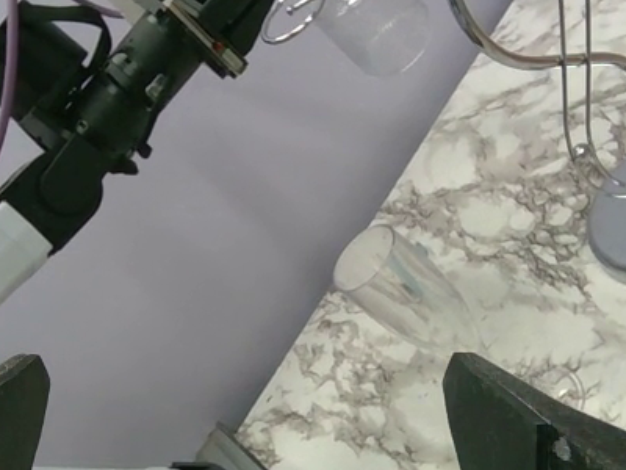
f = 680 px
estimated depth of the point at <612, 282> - 55.8 cm
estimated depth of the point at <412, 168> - 89.9 cm
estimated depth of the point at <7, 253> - 46.3 cm
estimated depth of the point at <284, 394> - 80.6 cm
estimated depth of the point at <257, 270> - 87.4 cm
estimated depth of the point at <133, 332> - 80.5 cm
